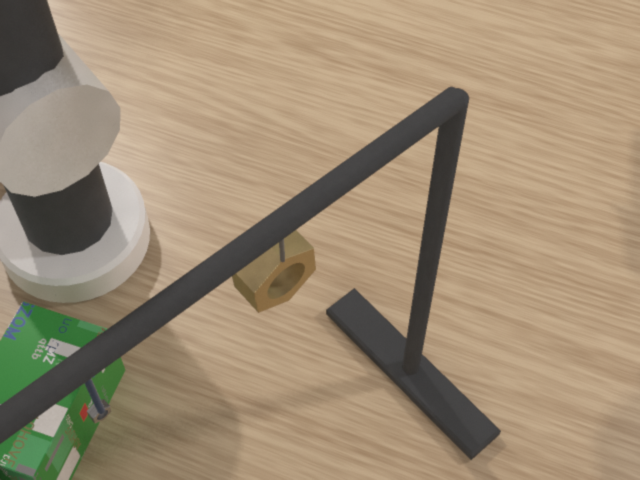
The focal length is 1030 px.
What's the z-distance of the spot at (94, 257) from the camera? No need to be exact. 80 centimetres.
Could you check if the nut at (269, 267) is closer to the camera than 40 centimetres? No.
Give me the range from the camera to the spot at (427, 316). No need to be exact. 70 centimetres.
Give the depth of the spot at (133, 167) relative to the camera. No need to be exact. 89 centimetres.
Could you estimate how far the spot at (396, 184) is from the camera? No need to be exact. 88 centimetres.
